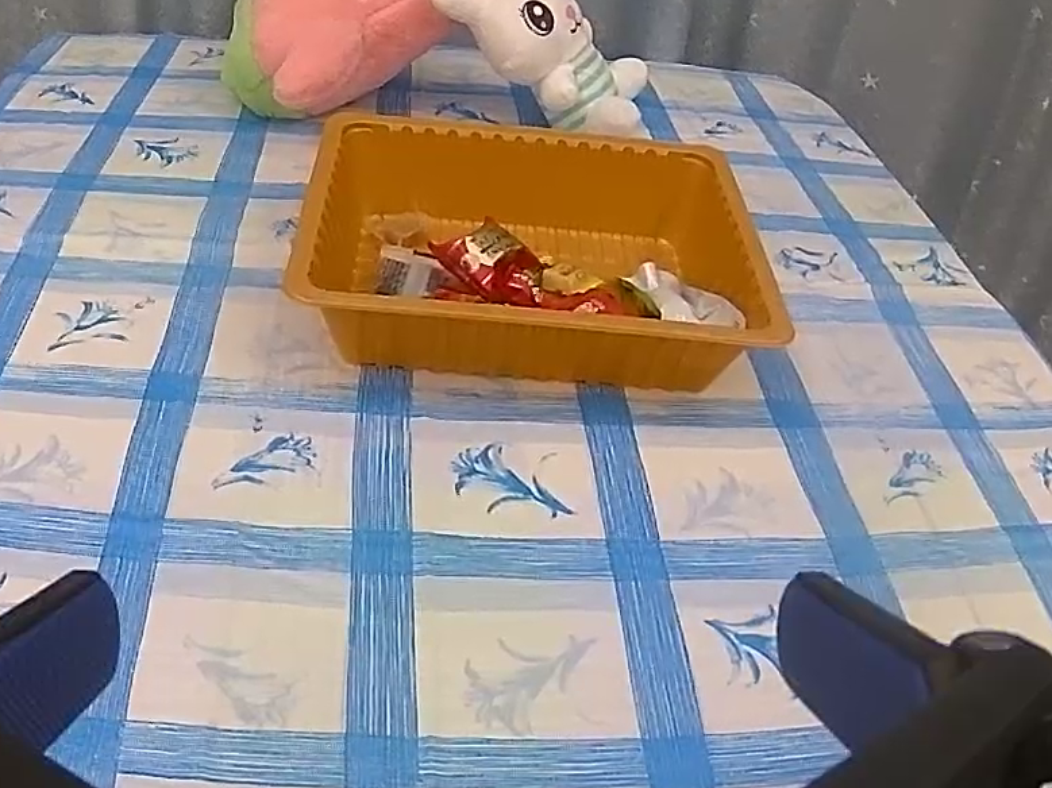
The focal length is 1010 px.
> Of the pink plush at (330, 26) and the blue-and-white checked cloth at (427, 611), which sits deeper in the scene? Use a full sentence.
Between the pink plush at (330, 26) and the blue-and-white checked cloth at (427, 611), the one lying at greater depth is the pink plush.
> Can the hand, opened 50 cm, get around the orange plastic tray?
yep
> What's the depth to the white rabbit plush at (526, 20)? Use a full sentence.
From the viewpoint of this photo, the white rabbit plush at (526, 20) is 73.8 cm away.
